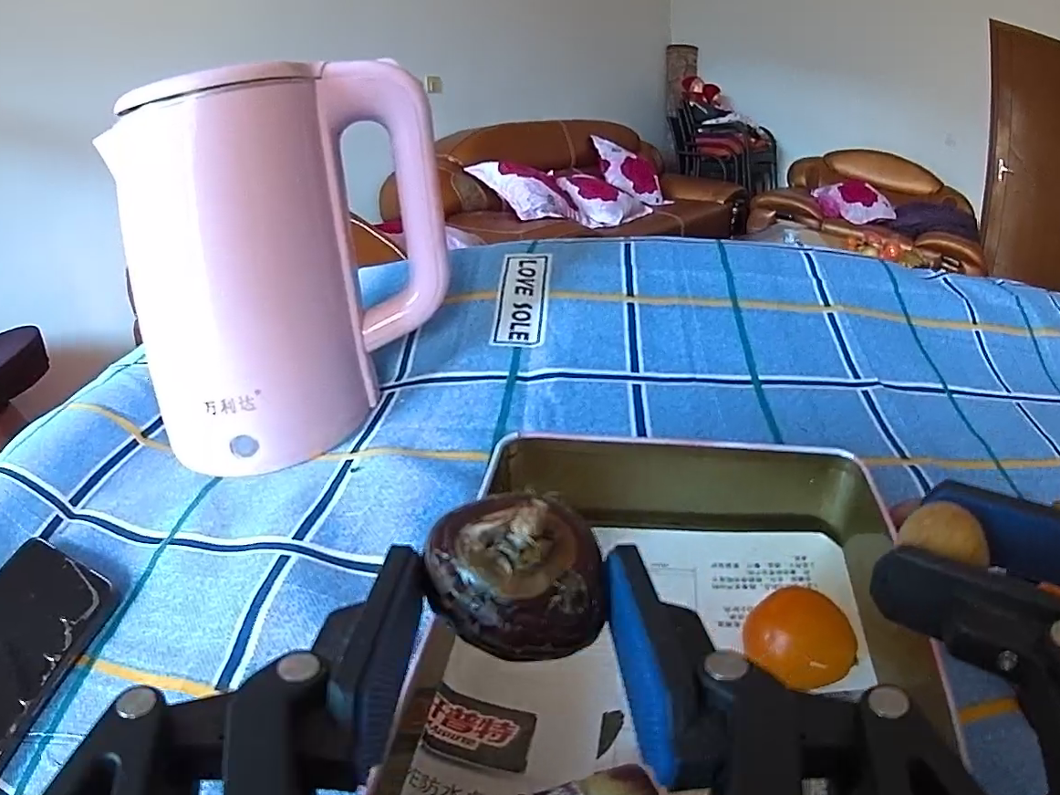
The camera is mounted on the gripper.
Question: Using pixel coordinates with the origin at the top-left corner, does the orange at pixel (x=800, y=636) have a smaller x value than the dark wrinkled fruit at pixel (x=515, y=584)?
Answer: no

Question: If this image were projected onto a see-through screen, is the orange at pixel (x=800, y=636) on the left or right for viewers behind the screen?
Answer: left

